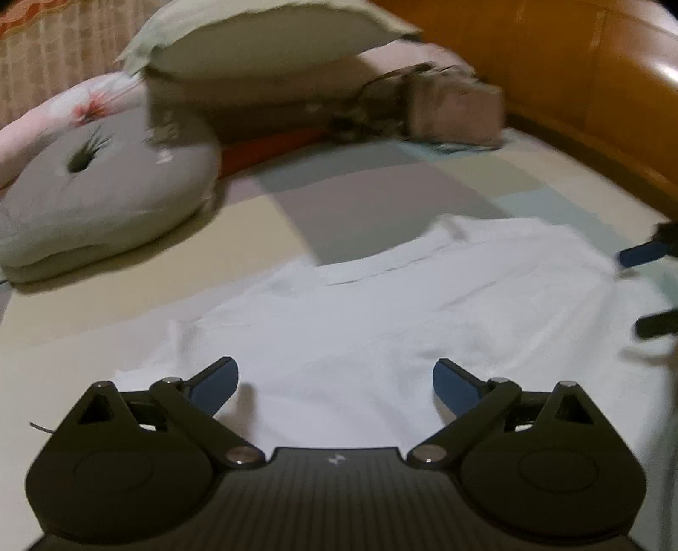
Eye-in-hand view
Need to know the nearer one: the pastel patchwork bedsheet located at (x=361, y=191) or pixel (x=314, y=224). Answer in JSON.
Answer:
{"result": "pixel (x=314, y=224)"}
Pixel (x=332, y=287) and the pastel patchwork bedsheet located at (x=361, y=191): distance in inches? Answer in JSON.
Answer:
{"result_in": 6.7}
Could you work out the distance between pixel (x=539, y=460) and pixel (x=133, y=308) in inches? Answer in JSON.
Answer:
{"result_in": 10.4}
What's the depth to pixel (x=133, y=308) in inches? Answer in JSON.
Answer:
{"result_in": 8.4}
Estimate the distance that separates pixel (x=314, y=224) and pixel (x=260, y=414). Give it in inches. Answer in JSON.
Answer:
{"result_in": 7.5}
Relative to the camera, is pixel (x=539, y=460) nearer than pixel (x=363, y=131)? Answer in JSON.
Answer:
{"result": true}
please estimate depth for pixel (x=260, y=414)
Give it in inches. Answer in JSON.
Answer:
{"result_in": 5.9}
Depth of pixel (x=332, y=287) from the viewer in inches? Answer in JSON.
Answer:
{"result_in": 8.8}
